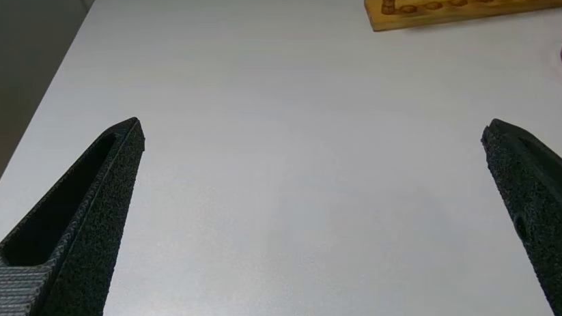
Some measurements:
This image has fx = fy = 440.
i need the depth for the surface at x=404, y=145
Use cm. Roughly is fine. Number only. -> 38
i need the depth for the surface at x=405, y=8
Use cm. Roughly is fine. Number only. -> 50
i need the depth for the surface at x=558, y=265
Use cm. Roughly is fine. Number only. -> 9
i need the depth for the surface at x=224, y=264
Use cm. Roughly is fine. Number only. -> 33
i need the depth for the surface at x=51, y=226
Use cm. Roughly is fine. Number only. -> 8
i need the depth for the surface at x=281, y=213
Use cm. Roughly is fine. Number only. -> 35
How far is the surface at x=513, y=264 from me, looking through this camera (cm)? Roughly is fine. Number only. -> 30
